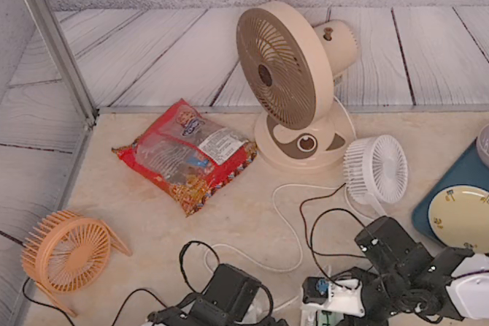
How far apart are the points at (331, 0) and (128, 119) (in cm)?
52.6
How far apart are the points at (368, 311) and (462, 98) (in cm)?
65.3
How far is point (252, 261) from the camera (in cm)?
98.9
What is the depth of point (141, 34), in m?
1.123
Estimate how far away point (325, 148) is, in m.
1.140
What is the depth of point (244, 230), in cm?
103.6
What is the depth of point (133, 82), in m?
1.225
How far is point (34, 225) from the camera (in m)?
0.890
